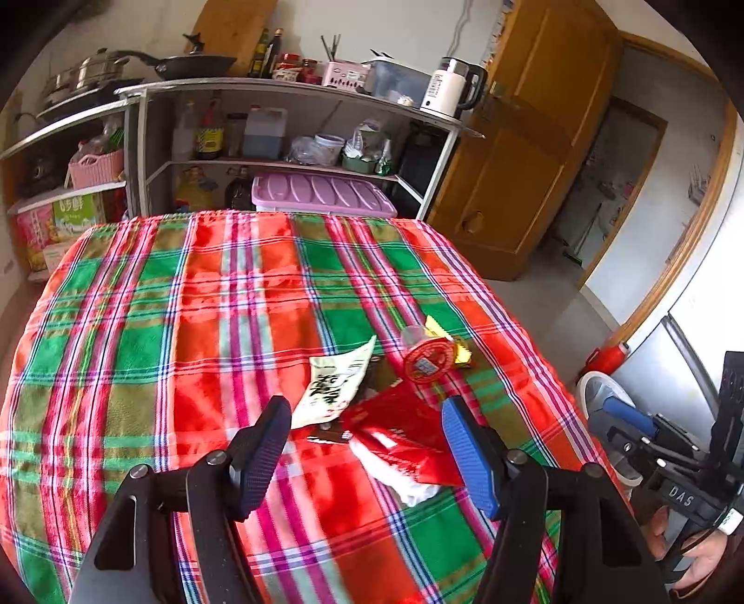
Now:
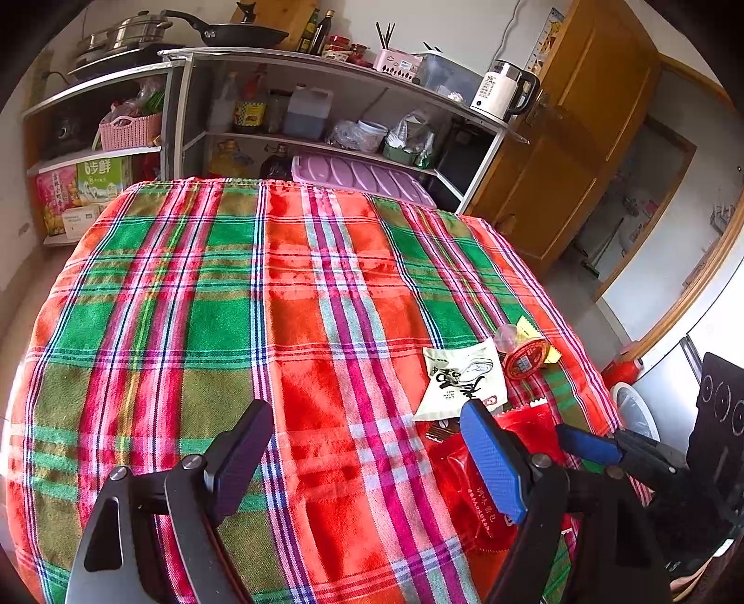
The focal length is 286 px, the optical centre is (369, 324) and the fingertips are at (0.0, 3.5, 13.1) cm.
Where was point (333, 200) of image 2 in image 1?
[254, 223]
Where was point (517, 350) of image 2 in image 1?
[410, 353]
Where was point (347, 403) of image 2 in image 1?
[226, 410]
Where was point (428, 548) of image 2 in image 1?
[293, 546]
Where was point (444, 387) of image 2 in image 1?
[313, 395]
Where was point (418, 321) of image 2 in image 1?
[311, 331]
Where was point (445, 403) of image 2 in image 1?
[309, 410]
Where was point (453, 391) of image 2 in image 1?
[317, 399]
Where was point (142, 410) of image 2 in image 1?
[82, 416]
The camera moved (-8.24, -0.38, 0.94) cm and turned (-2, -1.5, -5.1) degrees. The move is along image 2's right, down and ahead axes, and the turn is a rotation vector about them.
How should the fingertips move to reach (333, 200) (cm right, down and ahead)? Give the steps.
In image 1: (254, 223)
Lens distortion: too large to triangulate
Estimated depth ≈ 31.8 cm
Right of the camera ≈ -4.3 cm
Down from the camera ≈ -14.9 cm
From the fingertips = (right, down, depth) − fingertips = (-4.3, -14.9, 31.8) − (0.0, 3.5, 13.1) = (-4.3, -18.4, 18.7) cm
Is that point where the fingertips would close? no
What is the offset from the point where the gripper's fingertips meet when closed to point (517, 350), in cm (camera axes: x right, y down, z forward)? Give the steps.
In image 1: (410, 353)
Lens distortion: too large to triangulate
Estimated depth ≈ 20.5 cm
Right of the camera ≈ 11.8 cm
Down from the camera ≈ 2.1 cm
From the fingertips = (right, down, depth) − fingertips = (11.8, 2.1, 20.5) − (0.0, 3.5, 13.1) = (11.8, -1.4, 7.4) cm
Is that point where the fingertips would close? no
